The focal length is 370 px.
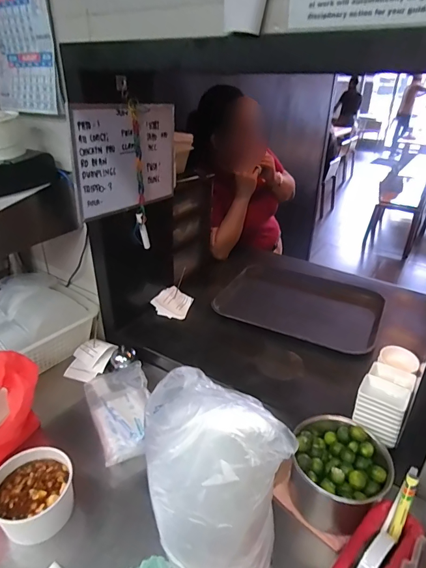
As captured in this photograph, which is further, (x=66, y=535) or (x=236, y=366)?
(x=236, y=366)

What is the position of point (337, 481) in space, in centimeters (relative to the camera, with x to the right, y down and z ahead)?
(19.1, 30.3, 57.5)

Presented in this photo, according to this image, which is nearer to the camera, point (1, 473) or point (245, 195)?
point (1, 473)

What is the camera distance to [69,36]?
2.226 ft

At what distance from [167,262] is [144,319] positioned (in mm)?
191

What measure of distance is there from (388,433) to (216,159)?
897mm

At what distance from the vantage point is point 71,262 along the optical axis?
98.0 centimetres

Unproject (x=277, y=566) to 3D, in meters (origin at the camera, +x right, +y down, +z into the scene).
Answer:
(0.104, 0.451, 0.598)

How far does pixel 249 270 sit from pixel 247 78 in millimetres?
905

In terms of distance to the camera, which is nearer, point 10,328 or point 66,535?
point 66,535

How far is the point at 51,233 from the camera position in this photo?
0.938m

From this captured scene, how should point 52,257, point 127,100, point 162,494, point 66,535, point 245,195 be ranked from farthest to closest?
point 245,195, point 52,257, point 127,100, point 66,535, point 162,494

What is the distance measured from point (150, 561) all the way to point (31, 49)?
0.937 m

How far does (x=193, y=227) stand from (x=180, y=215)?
9.8 cm

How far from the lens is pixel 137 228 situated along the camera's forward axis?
914 millimetres

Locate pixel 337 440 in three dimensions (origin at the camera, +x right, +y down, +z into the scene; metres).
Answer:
(0.219, 0.275, 0.657)

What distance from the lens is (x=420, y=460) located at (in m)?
0.618

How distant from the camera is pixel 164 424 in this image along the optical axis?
45.5 cm

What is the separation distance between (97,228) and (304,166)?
1.852 meters

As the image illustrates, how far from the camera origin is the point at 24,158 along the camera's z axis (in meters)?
0.769

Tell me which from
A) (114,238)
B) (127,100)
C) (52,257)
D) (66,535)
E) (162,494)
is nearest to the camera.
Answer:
(162,494)

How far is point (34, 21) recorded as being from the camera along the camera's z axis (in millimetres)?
707

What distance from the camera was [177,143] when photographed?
1.046 m
